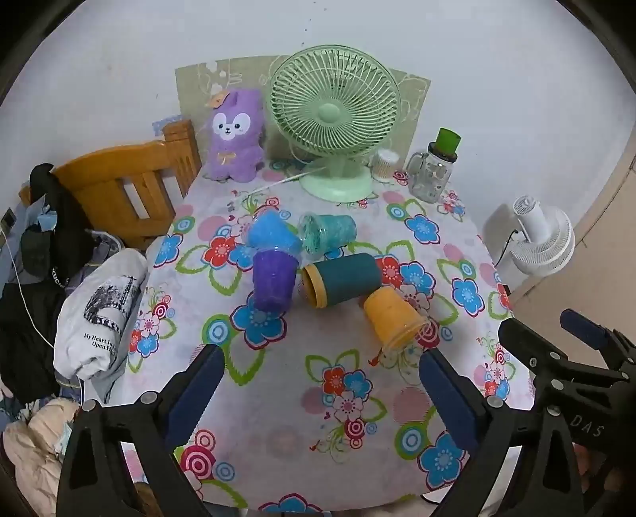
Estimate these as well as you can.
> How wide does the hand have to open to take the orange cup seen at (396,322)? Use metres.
0.059 metres
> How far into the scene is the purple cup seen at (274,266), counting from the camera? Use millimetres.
323 millimetres
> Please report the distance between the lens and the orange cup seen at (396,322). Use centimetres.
29.7 centimetres
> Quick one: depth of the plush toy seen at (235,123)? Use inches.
16.7 inches
